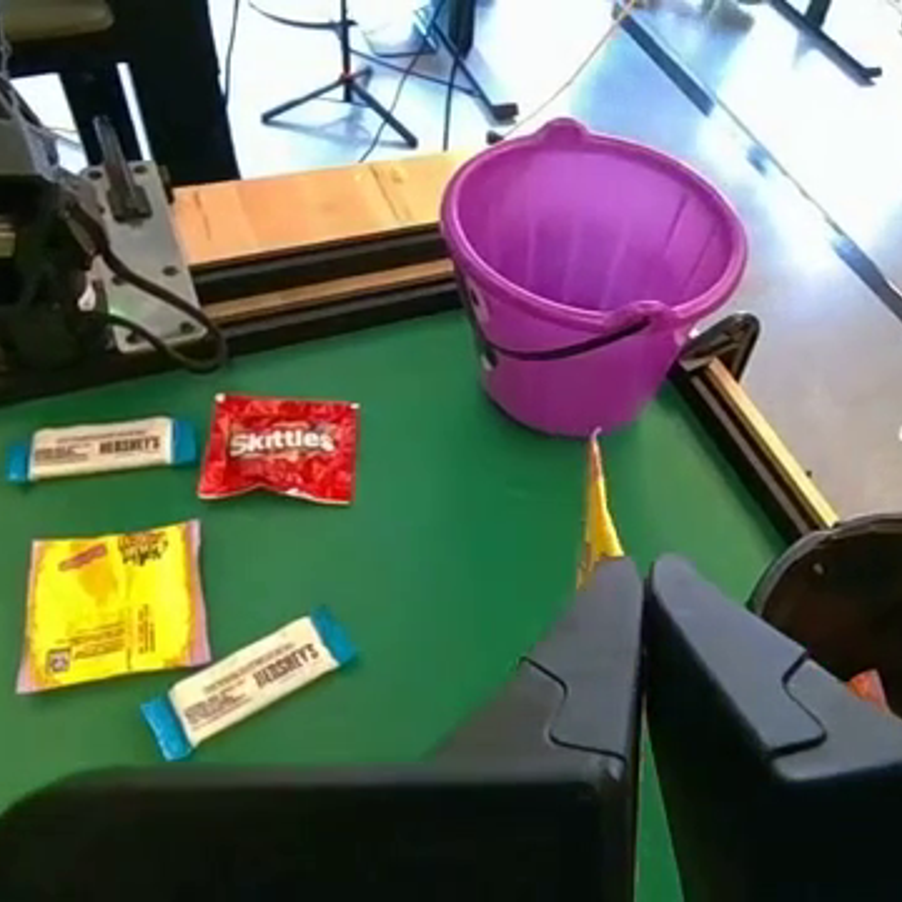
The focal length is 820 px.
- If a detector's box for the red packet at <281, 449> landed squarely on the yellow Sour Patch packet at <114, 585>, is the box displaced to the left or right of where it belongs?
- left
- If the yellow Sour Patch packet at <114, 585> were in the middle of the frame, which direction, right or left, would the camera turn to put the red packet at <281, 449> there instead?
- right
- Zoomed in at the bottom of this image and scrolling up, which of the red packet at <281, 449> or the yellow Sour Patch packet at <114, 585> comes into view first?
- the yellow Sour Patch packet
